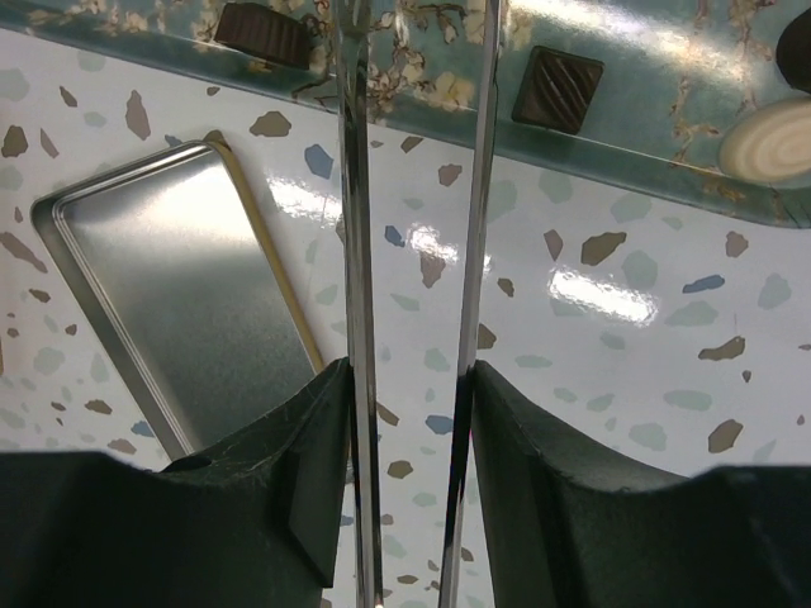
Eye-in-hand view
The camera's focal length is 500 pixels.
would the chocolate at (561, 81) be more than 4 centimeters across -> No.
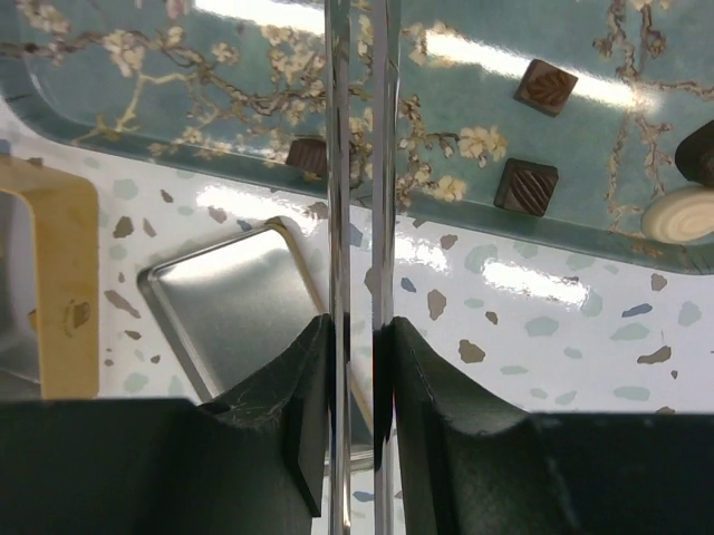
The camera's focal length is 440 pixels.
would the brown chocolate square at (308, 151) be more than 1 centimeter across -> Yes.
